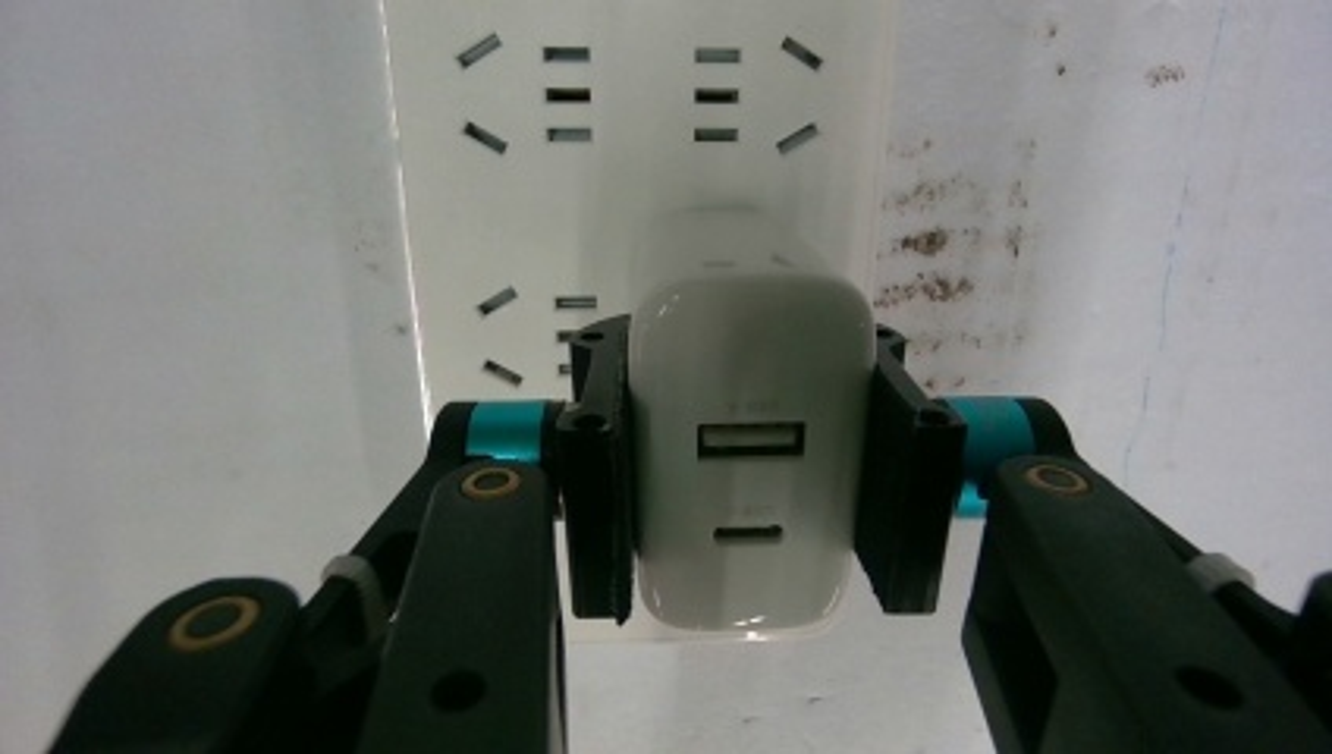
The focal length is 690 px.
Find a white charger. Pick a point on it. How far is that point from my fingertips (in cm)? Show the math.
Where the fingertips would meet: pixel (718, 416), depth ≈ 11.2 cm
White charger: pixel (752, 331), depth ≈ 8.7 cm
Ahead = object depth − fingertip depth = 8.7 − 11.2 = -2.5 cm
Right of the fingertips ≈ 0.2 cm
Down from the fingertips ≈ -1.2 cm
Distance = √(ahead² + right² + down²) = √((-2.5)² + 0.2² + (-1.2)²) = 2.8 cm
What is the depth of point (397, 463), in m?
0.16
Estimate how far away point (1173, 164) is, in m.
0.15
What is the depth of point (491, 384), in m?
0.13
